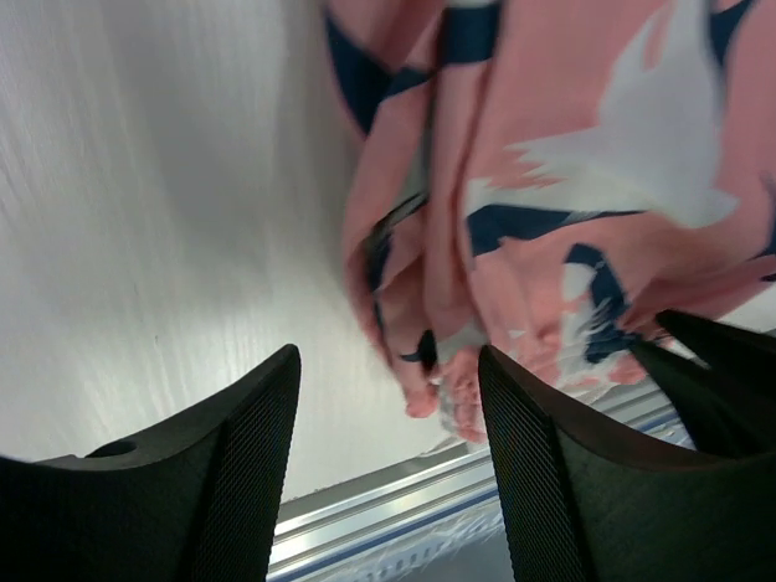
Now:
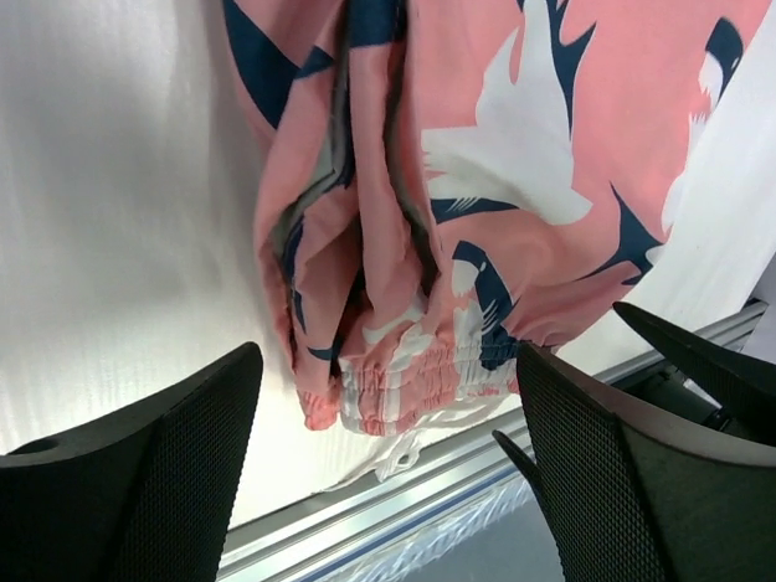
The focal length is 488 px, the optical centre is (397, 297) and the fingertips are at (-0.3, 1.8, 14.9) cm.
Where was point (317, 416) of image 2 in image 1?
[417, 406]
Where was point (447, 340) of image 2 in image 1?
[553, 342]
